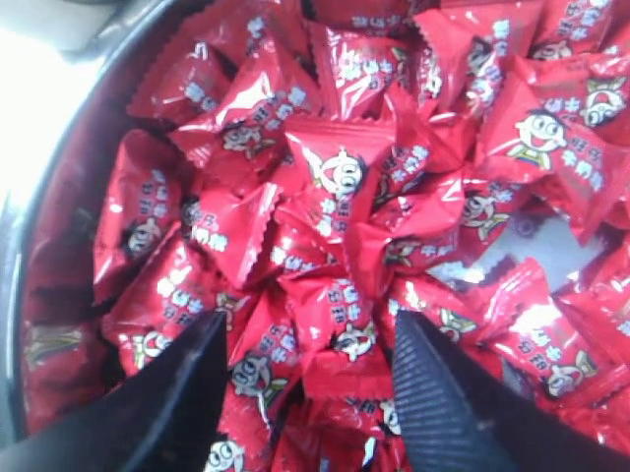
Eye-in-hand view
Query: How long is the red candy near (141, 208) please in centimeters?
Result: 4.3
